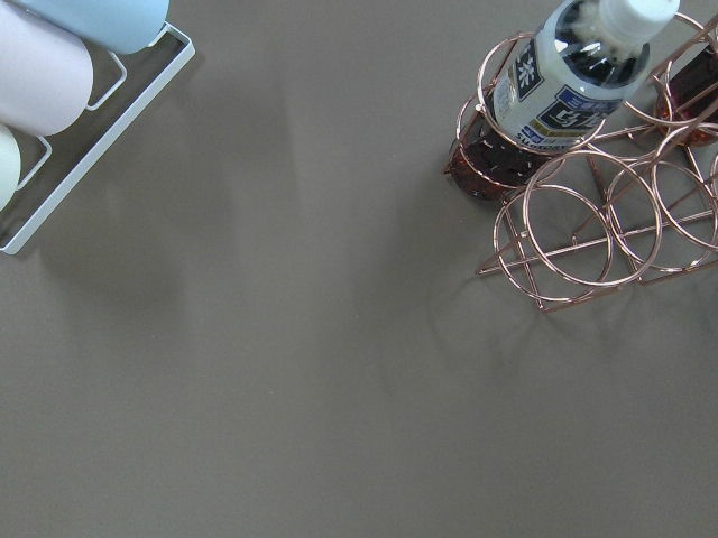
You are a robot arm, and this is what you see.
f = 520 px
Find which of the point at (597, 67) and the point at (684, 219) lies farther from the camera.
the point at (684, 219)
Next, the distance between the point at (597, 67) and the point at (451, 38).
0.239m
Need depth of the point at (516, 390) from the camera.
0.404m
Work out how far the point at (451, 38) is from the camera's viewpoint.
0.468m
Looking at this photo, what's the depth of the point at (402, 362)?
0.404m
